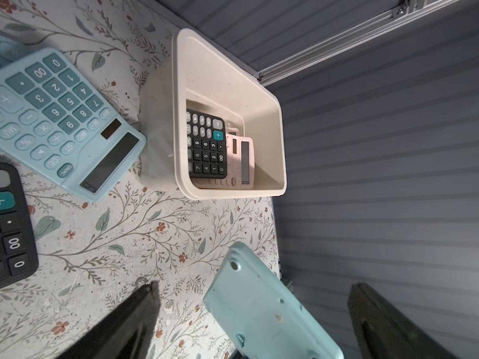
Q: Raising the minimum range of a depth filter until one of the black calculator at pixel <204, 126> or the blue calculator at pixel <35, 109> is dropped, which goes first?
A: the blue calculator
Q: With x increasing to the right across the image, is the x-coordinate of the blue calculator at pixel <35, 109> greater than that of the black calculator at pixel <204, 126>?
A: no
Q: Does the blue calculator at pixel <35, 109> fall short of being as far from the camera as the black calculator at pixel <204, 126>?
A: yes
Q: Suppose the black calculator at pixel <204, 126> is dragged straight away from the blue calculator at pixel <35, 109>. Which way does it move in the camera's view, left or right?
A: right
